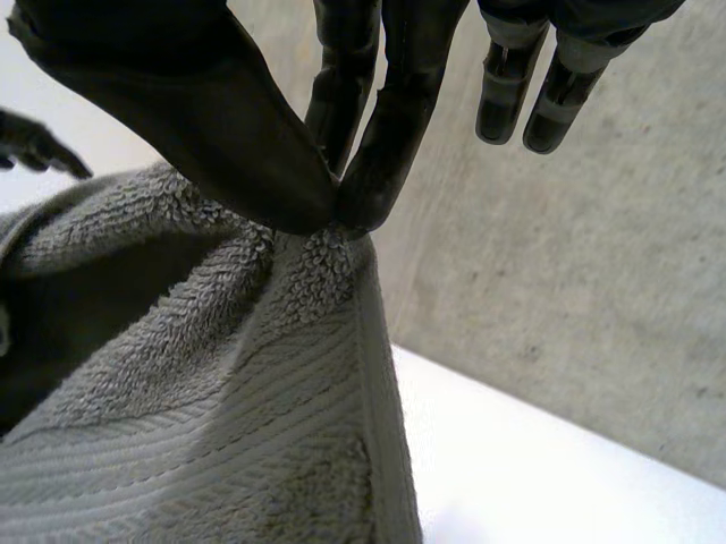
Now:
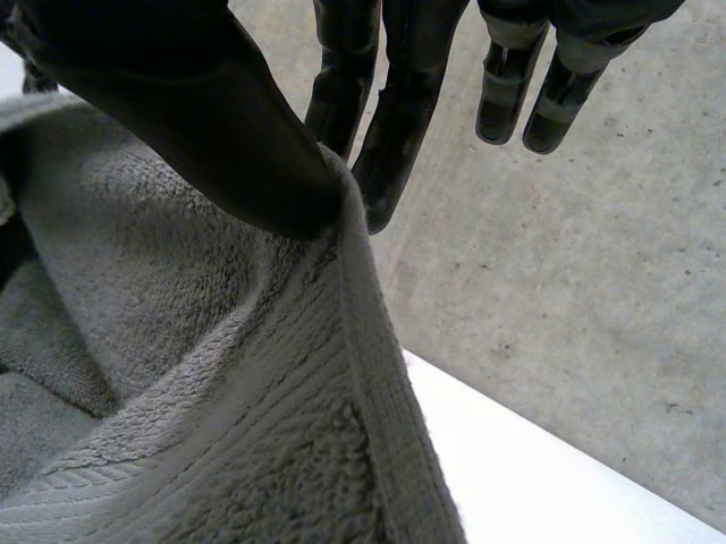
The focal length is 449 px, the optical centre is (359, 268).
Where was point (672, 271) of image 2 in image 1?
[686, 260]
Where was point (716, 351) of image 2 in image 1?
out of view
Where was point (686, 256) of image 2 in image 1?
[699, 244]
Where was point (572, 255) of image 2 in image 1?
[586, 254]
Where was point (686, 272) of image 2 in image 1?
[701, 259]
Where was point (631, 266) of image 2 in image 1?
[645, 259]
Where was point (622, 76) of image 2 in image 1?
[614, 79]
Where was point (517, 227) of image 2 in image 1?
[530, 232]
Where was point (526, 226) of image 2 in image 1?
[539, 230]
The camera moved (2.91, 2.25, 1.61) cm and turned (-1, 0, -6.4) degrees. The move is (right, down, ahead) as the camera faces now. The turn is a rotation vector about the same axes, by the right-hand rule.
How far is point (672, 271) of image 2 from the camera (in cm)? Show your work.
In image 1: (686, 260)
Lens distortion: small
Corrected for the turn = (686, 260) rotated by (1, 0, 6.4) degrees = (685, 289)
Shift in y = 289 - 271 = 18 px
Pixels from centre = 289 - 268 = 21 px
Depth = (focal length * move down - pixels from centre * move ahead) / shift = (449 * 2.25 - 21 * 1.61) / 18 = (1010.25 - 33.81) / 18 = 976.44 / 18 = 54.2 cm
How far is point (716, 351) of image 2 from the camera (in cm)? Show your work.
In image 1: out of view, so can't triangulate
Depth: about 51.9 cm
